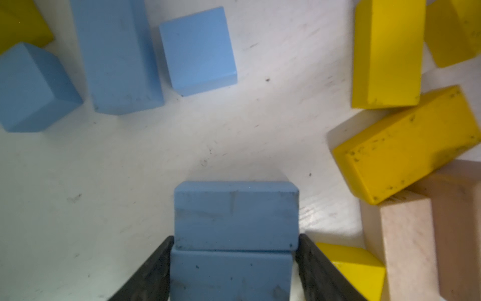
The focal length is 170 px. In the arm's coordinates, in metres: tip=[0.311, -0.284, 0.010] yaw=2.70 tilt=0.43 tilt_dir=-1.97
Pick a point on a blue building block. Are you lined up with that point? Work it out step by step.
Blue building block: at (196, 39)
Going straight down, the gripper lands at: (237, 243)
Error right in the image ≈ -0.017 m
Error up in the image ≈ 0.097 m
Image right, in the arm's axes = (cos(yaw), sin(yaw)) = (cos(2.70), sin(2.70)) = (-0.904, 0.427)
Image up, in the arm's axes = (-sin(yaw), cos(yaw)) = (-0.427, -0.904)
Move = error right × image right + error up × image up = -0.017 × (-0.904, 0.427) + 0.097 × (-0.427, -0.904) = (-0.026, -0.095) m
Target = tip + move = (0.311, -0.284) + (-0.026, -0.095) = (0.285, -0.379) m
Distance to move = √((-0.026)² + (-0.095)²) = 0.098 m
Lined up (within 0.02 m)? 0.098 ≥ 0.02, so no
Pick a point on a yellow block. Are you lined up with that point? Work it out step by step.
Yellow block: at (389, 22)
Going straight down, the gripper lands at: (237, 243)
Error right in the image ≈ 0.071 m
Error up in the image ≈ 0.104 m
Image right, in the arm's axes = (cos(yaw), sin(yaw)) = (cos(2.70), sin(2.70)) = (-0.904, 0.427)
Image up, in the arm's axes = (-sin(yaw), cos(yaw)) = (-0.427, -0.904)
Move = error right × image right + error up × image up = 0.071 × (-0.904, 0.427) + 0.104 × (-0.427, -0.904) = (-0.109, -0.064) m
Target = tip + move = (0.311, -0.284) + (-0.109, -0.064) = (0.202, -0.348) m
Distance to move = √((-0.109)² + (-0.064)²) = 0.126 m
Lined up (within 0.02 m)? 0.126 ≥ 0.02, so no
